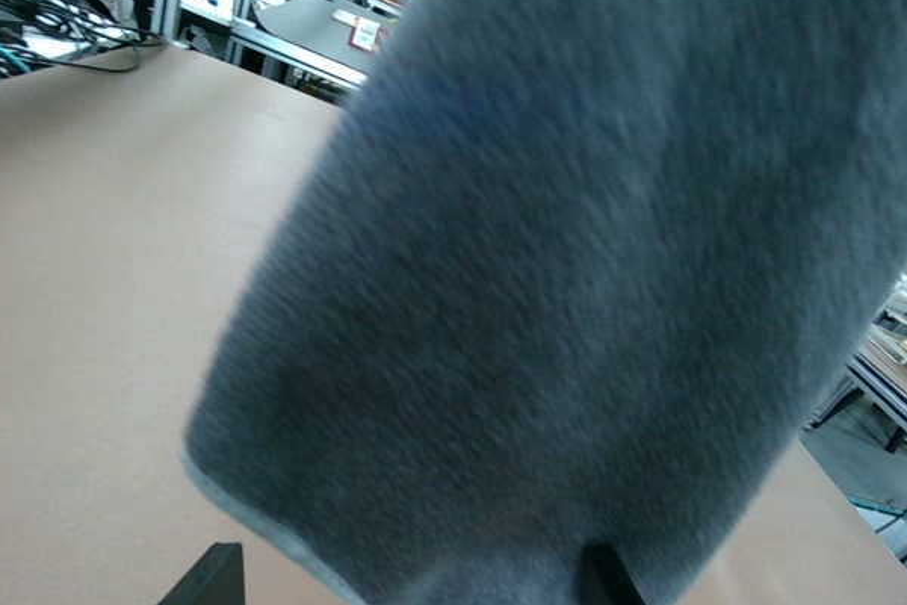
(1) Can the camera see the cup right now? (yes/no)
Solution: no
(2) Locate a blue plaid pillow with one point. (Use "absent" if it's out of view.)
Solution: absent
